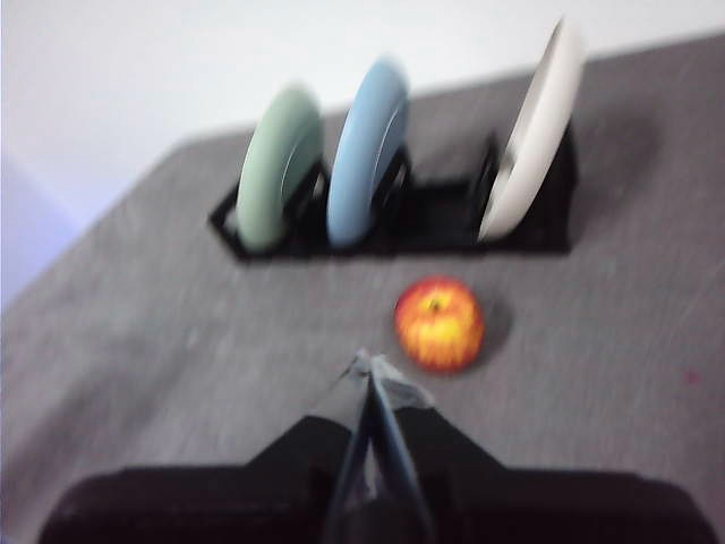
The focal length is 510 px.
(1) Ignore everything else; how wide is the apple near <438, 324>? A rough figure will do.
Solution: 69 millimetres
